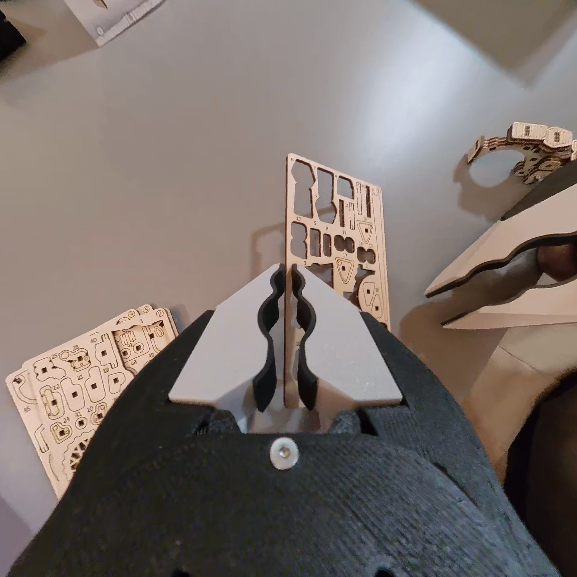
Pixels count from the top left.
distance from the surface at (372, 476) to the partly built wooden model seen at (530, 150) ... 276 millimeters
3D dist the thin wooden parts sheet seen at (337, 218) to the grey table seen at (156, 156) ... 159 millimeters
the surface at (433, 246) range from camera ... 204 millimeters
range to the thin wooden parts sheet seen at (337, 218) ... 181 millimeters
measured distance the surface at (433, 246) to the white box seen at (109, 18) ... 343 millimeters
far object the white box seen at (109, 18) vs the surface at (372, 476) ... the white box seen at (109, 18)
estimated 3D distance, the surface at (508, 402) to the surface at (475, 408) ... 32 millimeters
